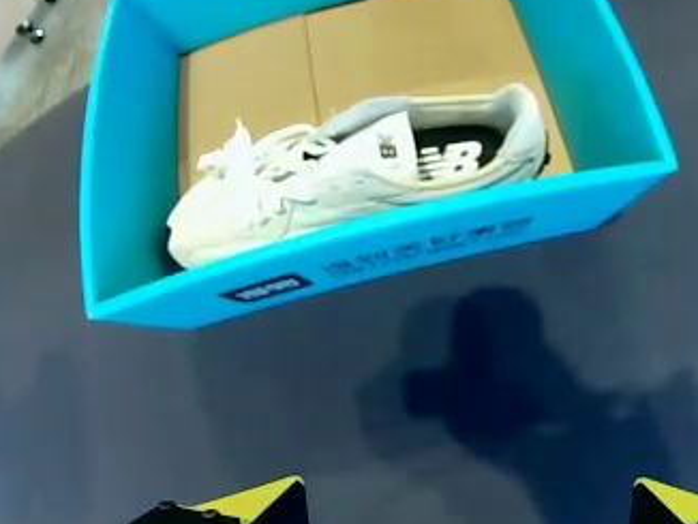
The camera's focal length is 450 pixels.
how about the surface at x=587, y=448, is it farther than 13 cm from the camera Yes
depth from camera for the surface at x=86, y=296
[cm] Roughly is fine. About 26 cm
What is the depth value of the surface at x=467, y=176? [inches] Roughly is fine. About 11 in
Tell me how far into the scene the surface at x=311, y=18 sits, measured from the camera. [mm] About 424 mm
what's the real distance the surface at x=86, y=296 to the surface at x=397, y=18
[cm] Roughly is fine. About 37 cm
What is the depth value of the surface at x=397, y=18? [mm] About 409 mm
